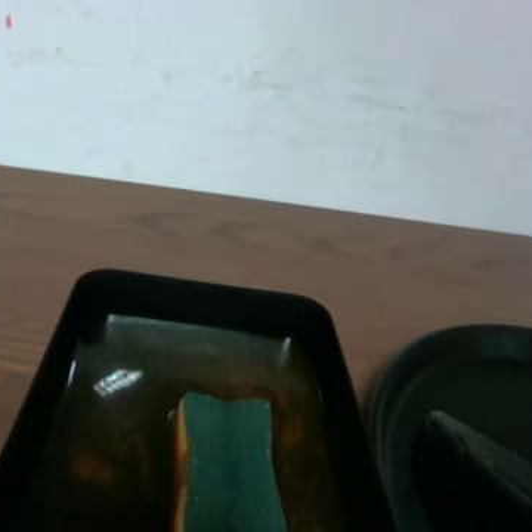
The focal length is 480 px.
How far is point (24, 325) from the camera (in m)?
0.35
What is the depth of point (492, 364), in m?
0.39
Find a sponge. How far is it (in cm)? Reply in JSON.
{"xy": [228, 466], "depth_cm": 24.2}
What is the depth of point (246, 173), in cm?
60.5
